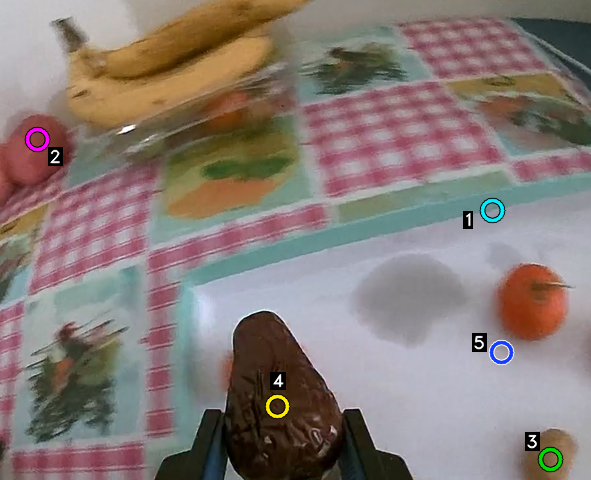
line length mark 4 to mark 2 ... 40 centimetres
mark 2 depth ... 35 centimetres
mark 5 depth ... 17 centimetres
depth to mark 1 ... 20 centimetres
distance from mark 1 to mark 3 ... 13 centimetres
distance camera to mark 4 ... 10 centimetres
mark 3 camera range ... 12 centimetres
